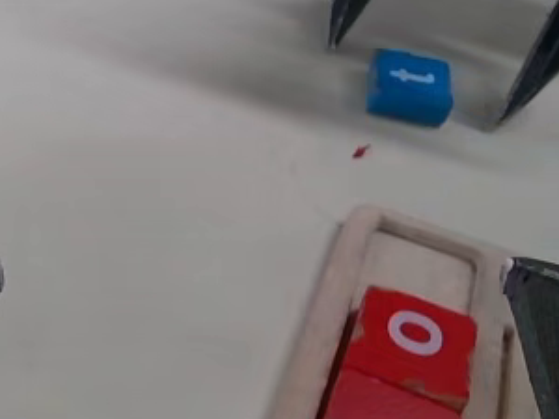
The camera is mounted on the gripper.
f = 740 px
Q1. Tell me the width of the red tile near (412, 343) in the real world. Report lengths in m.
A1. ~0.030 metres.

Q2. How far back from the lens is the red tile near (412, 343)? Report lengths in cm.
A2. ~19.3 centimetres.

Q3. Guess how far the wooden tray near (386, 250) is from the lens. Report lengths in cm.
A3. ~22.7 centimetres.

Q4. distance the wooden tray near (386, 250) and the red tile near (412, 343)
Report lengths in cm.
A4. ~4.1 centimetres.

